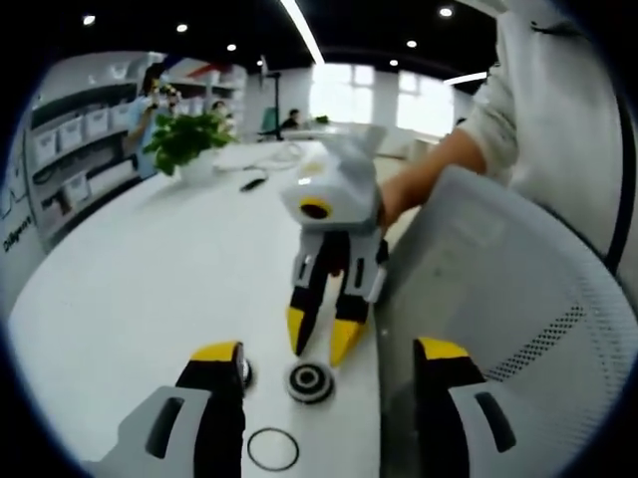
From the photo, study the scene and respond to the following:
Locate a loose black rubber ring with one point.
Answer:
(273, 449)

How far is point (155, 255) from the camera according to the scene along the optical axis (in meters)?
0.317

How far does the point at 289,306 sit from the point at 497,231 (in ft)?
0.704

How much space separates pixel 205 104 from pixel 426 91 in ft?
15.722

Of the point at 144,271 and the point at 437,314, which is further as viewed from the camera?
the point at 144,271

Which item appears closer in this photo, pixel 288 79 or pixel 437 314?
pixel 437 314

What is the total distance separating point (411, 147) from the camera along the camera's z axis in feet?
14.113

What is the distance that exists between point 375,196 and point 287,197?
7.5 cm

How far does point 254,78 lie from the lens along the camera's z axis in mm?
3760

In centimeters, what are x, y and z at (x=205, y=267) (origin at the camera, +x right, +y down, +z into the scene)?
(-18.9, 3.7, 30.1)

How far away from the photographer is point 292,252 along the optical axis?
34.4cm

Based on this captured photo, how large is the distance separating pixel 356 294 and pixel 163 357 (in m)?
0.227

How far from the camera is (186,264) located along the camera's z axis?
11.97 inches

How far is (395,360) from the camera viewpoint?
0.201m

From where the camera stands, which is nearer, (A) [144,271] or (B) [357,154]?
(B) [357,154]

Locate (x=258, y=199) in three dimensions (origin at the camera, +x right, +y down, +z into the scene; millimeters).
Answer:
(-173, -119, 534)

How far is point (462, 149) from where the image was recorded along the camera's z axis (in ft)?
0.761

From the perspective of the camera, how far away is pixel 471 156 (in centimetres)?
22.9
